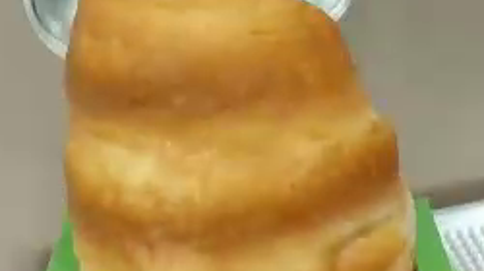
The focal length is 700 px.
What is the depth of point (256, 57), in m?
0.097
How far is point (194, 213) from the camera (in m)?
0.094
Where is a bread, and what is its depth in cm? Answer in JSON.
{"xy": [231, 198], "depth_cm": 9.4}
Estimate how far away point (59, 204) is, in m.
0.336
